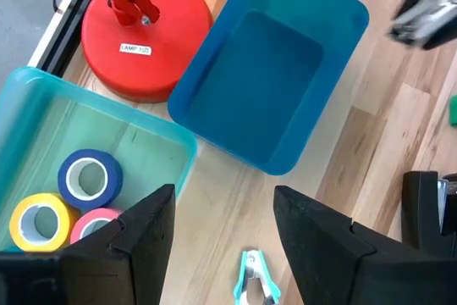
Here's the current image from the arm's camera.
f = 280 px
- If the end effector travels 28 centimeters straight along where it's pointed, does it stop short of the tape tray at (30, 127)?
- nope
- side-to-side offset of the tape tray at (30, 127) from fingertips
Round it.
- left by 20 centimeters
